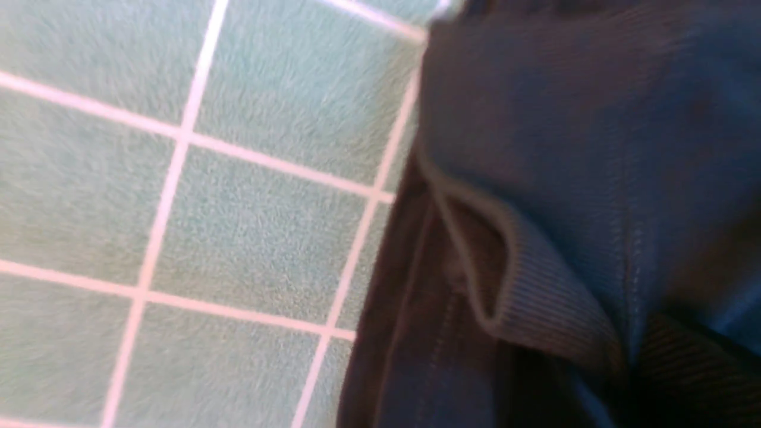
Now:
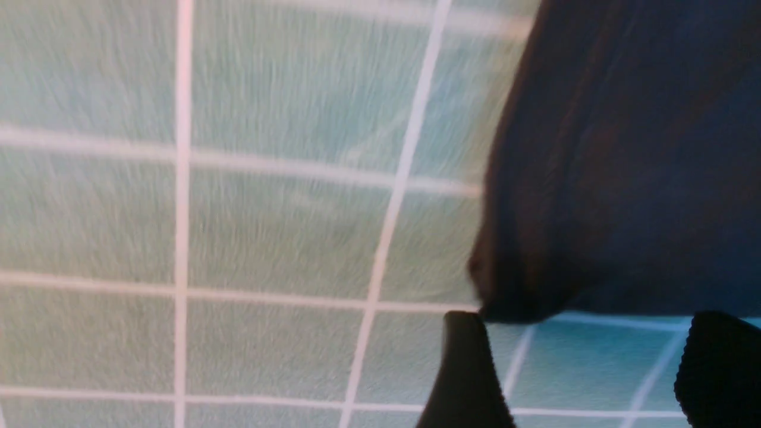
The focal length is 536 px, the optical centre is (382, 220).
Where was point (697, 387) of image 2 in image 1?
on the gripper
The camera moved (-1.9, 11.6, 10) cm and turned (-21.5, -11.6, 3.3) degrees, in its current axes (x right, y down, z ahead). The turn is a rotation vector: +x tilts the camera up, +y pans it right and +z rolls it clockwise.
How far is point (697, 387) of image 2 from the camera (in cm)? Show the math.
Same point in image 1: it moves with the camera, so can't triangulate
Depth: about 11.1 cm
